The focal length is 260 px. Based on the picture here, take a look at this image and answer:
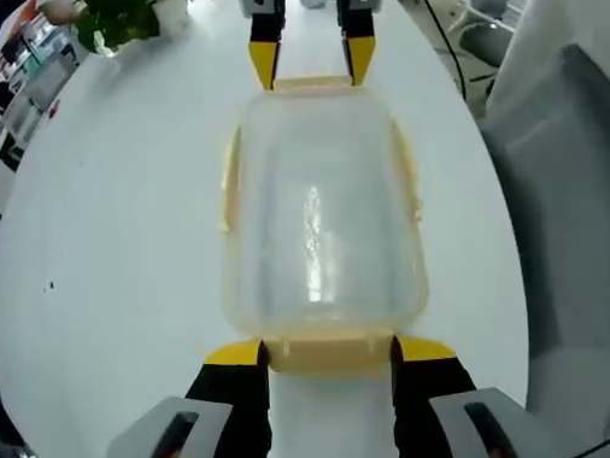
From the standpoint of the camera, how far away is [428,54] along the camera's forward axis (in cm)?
29.3

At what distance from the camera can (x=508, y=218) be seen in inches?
7.75

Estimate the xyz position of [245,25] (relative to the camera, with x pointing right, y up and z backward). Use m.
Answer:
(-0.129, 0.396, -0.378)

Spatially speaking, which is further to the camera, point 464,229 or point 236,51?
point 236,51

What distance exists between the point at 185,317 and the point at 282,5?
0.27 meters

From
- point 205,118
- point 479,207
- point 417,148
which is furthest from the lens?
point 205,118

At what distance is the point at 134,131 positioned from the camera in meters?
0.30

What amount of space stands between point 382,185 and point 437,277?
91mm

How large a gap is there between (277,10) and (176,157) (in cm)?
20.0

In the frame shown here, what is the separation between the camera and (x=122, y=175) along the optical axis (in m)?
0.27

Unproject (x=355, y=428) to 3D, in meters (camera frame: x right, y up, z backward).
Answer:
(0.035, -0.159, -0.155)

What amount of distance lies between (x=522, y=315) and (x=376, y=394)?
0.15 m

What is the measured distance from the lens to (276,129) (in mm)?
232

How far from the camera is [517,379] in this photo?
14.3 centimetres

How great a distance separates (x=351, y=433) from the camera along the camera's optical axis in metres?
0.15

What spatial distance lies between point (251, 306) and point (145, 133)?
0.29 metres

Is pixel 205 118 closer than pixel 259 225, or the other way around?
pixel 259 225

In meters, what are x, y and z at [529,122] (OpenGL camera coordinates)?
(0.241, 0.115, -0.178)

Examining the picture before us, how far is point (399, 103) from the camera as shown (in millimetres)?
259

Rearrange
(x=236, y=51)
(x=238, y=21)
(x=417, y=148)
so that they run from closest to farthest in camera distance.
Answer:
1. (x=417, y=148)
2. (x=236, y=51)
3. (x=238, y=21)

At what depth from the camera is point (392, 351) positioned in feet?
0.33

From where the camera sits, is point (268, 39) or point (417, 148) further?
point (417, 148)

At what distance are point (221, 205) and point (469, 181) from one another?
247 millimetres
